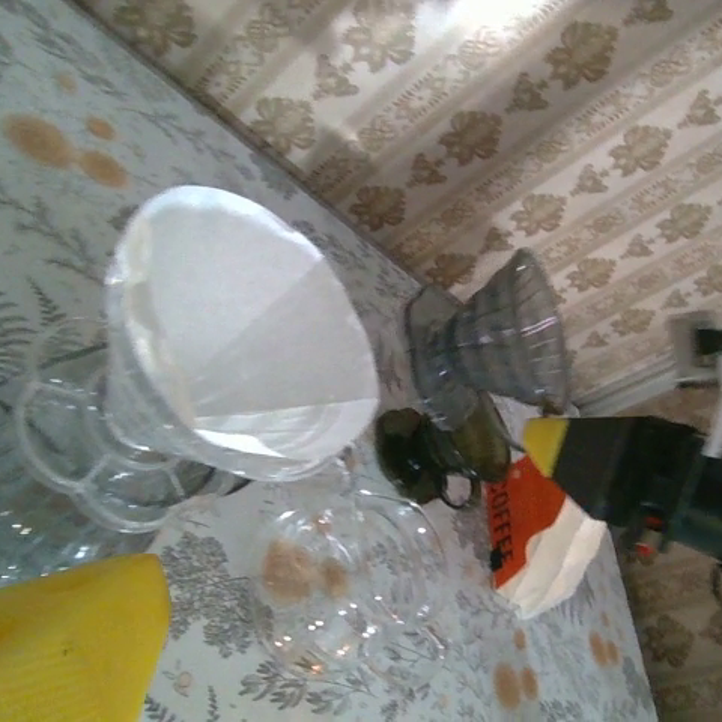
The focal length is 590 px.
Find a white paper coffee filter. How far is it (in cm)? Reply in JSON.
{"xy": [244, 330], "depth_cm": 25.2}
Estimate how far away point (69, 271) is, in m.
0.359
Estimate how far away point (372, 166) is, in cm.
64.6
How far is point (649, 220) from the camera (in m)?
0.743
